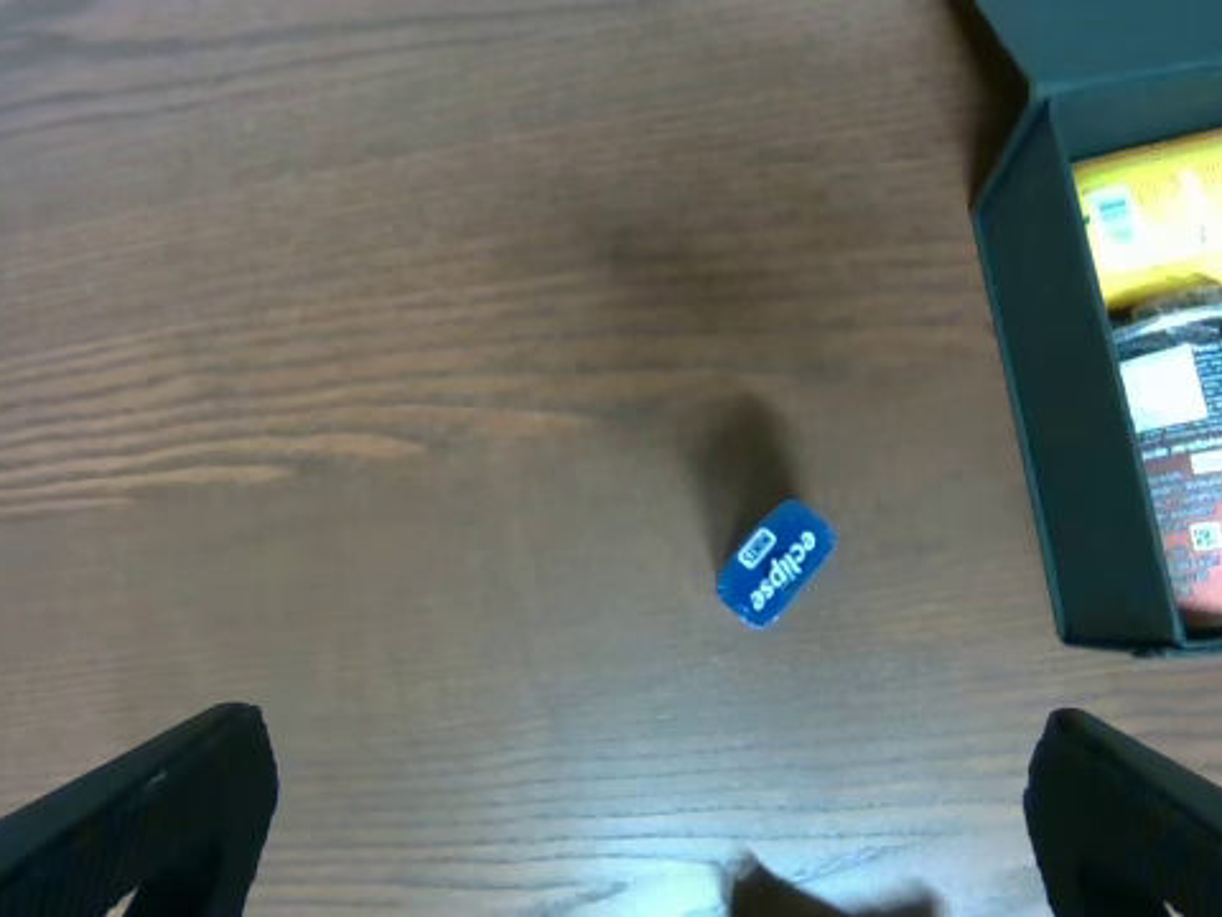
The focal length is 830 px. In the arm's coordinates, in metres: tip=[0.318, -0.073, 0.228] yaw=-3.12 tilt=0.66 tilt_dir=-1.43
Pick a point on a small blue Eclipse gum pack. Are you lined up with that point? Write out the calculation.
Small blue Eclipse gum pack: pixel (780, 556)
Where the gripper would land if it went straight down: (697, 665)
Gap right in the picture ≈ 0.028 m
Gap up in the picture ≈ 0.035 m
Picture right, in the arm's axes = (cos(yaw), sin(yaw)) = (cos(-3.12), sin(-3.12)) = (-1.000, -0.022)
Picture up, in the arm's axes = (-sin(yaw), cos(yaw)) = (0.022, -1.000)
Move = gap right * picture right + gap up * picture up = 0.028 * (-1.000, -0.022) + 0.035 * (0.022, -1.000) = (-0.027, -0.036) m
Target = tip + move = (0.318, -0.073) + (-0.027, -0.036) = (0.291, -0.109) m
Distance to move = sqrt((-0.027)^2 + (-0.036)^2) = 0.045 m
Lined up (within 0.02 m)? 0.045 >= 0.02, so no
